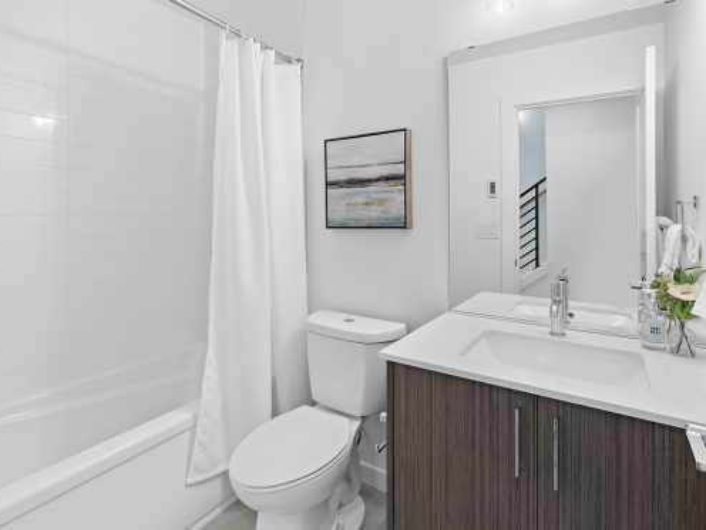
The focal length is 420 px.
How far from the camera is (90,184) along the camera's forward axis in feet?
5.06

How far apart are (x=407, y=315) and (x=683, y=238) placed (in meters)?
1.03

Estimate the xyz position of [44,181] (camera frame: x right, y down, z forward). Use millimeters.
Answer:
(-1058, -286, 1426)

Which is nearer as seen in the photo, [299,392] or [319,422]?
[319,422]

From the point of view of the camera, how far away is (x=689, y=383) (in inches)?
42.1

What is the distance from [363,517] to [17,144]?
75.0 inches

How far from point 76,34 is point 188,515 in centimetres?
186

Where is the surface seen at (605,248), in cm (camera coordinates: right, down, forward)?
(90, -6, 150)

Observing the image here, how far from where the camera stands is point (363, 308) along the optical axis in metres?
2.04

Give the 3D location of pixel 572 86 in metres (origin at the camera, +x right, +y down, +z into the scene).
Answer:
(0.78, -0.63, 1.49)

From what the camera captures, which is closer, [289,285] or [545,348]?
[545,348]

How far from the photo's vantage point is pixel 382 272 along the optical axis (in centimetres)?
198

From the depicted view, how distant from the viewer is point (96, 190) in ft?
5.12

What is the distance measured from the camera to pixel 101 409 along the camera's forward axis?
160cm

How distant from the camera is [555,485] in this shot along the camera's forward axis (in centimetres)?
106

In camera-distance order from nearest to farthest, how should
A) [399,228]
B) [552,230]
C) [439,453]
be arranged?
[439,453] → [552,230] → [399,228]

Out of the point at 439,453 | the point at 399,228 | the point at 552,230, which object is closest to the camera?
the point at 439,453

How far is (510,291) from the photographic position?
1661 mm

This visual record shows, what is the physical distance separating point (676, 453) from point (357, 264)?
1.38m

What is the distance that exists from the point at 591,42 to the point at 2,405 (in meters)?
2.33

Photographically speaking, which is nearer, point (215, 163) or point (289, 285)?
point (215, 163)

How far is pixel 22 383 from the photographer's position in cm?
140

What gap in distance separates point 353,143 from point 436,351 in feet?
3.63
